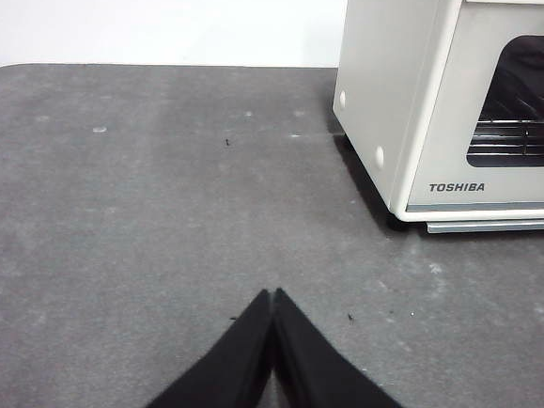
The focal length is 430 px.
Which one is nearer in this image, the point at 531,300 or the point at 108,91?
the point at 531,300

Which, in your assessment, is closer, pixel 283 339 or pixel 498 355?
pixel 283 339

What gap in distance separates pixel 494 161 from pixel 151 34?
55.5 cm

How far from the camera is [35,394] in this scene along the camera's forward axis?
0.726ft

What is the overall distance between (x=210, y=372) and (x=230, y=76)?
24.81 inches

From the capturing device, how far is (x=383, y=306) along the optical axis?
0.282 m

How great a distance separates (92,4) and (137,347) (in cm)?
57.1

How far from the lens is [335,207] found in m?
0.376

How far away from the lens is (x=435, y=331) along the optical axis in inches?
10.52

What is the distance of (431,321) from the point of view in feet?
0.898

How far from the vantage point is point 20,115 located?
1.673 ft

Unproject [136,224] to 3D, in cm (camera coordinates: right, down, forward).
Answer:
(-10.9, 1.6, 34.4)

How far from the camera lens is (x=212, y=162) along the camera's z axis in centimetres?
43.4

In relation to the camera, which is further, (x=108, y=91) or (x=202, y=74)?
(x=202, y=74)

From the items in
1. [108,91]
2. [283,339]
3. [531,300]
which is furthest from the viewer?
[108,91]

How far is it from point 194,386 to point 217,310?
200mm

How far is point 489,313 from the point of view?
11.05 inches

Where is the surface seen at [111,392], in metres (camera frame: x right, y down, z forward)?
(-0.083, 0.098, 0.225)

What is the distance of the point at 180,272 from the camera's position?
0.301m

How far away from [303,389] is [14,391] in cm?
21.4

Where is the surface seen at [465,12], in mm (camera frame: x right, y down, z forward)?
(106, -105, 234)

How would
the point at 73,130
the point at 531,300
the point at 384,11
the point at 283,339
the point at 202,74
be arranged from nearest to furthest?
the point at 283,339
the point at 531,300
the point at 384,11
the point at 73,130
the point at 202,74

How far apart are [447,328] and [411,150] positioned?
0.116 meters
